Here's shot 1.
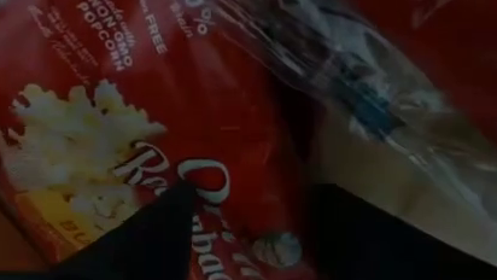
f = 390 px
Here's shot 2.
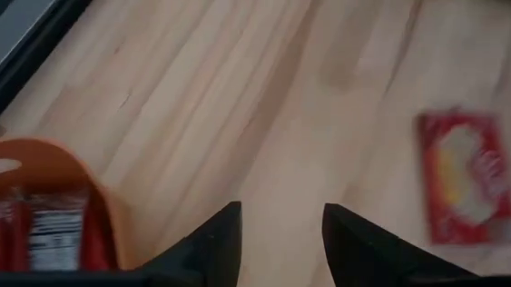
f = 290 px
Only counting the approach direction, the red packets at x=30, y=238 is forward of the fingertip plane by 10.3 centimetres.
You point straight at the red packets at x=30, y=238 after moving 19.6 centimetres left and 7.9 centimetres down.
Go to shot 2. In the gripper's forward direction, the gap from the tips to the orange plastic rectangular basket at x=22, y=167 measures 12.7 centimetres.
